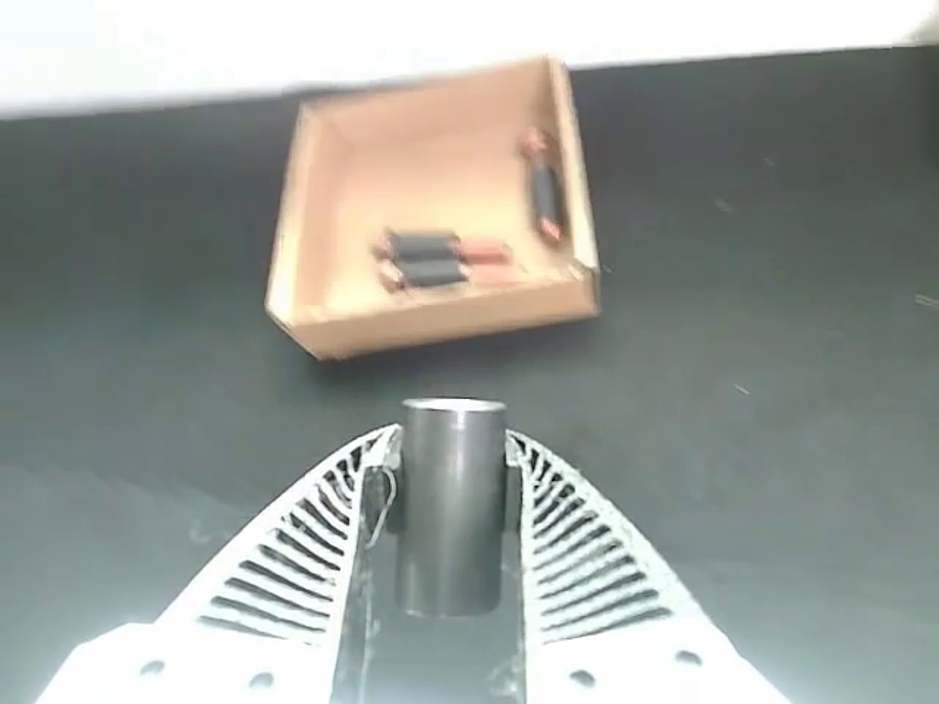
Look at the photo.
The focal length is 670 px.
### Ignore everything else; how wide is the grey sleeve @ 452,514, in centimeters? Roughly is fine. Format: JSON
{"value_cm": 2}

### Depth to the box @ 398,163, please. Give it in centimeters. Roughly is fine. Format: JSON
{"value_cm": 43}

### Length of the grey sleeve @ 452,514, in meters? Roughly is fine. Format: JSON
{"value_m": 0.04}

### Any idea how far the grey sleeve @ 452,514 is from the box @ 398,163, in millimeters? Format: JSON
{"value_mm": 351}

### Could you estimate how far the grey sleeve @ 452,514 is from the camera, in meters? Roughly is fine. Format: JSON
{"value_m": 0.12}

